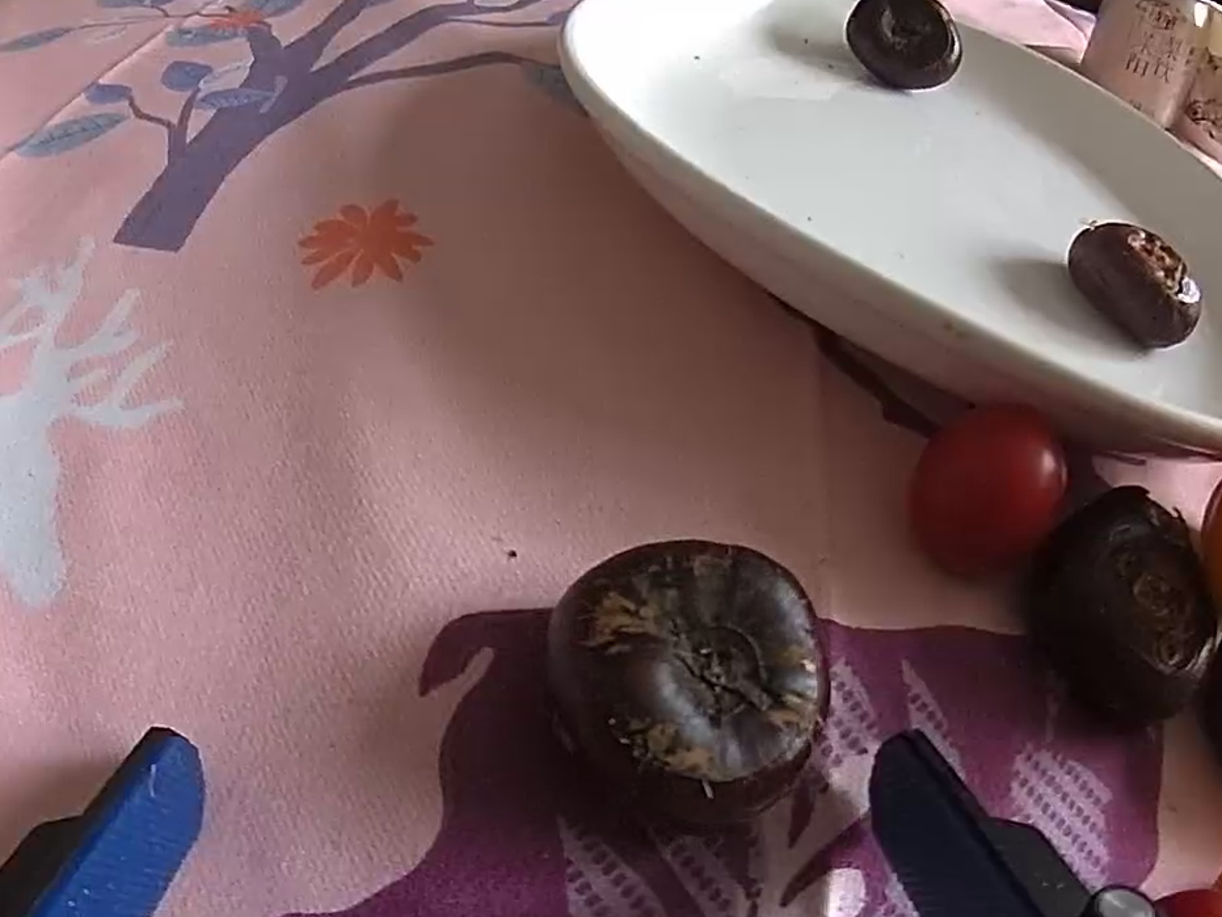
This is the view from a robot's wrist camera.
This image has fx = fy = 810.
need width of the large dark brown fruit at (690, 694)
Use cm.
3.8cm
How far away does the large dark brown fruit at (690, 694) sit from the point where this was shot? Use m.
Looks like 0.100m.
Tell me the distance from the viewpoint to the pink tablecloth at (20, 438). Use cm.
Depth: 14.6cm.
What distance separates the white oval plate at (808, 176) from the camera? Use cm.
I'd say 20.5cm.
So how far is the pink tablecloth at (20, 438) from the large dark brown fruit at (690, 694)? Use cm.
About 14.2cm apart.
